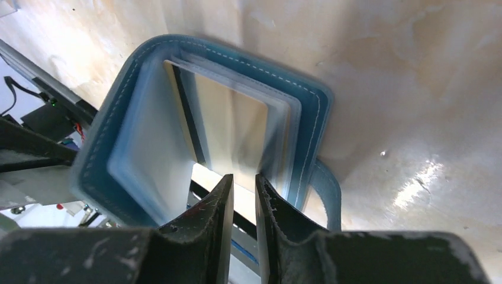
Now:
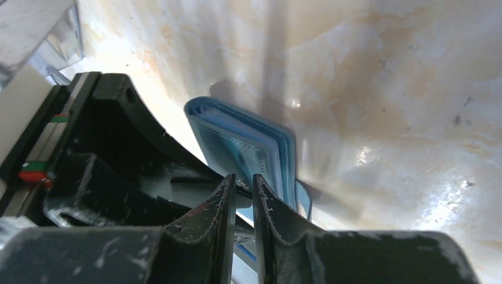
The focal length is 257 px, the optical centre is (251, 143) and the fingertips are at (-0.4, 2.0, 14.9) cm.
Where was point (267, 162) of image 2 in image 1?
[281, 135]
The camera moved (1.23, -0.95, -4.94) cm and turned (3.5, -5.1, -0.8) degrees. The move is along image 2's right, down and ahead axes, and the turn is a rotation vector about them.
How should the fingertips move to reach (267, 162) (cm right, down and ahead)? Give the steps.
Match in image 1: (281, 135)
Lens distortion: small
Corrected for the turn = (281, 135) rotated by (-3.5, 5.1, 0.8) degrees = (305, 151)
Shift in x = 305 - 267 = 38 px
Pixels from centre = 305 - 251 = 54 px
Depth = (focal length × move right - pixels from centre × move ahead) / shift = (257 × 1.23 - 54 × (-4.94)) / 38 = (316.11 - (-266.76)) / 38 = 582.87 / 38 = 15.3 cm
Right of the camera = (x - centre x) × depth / focal length = (267 - 251) × 15.3 / 257 = 1.0 cm
Down from the camera = (y - centre y) × depth / focal length = (162 - 143) × 15.3 / 257 = 1.1 cm
Offset = (right, down, depth) - fingertips = (1.0, 1.1, 15.3) - (-0.4, 2.0, 14.9) = (1.4, -0.9, 0.4) cm
Between the fingers? maybe
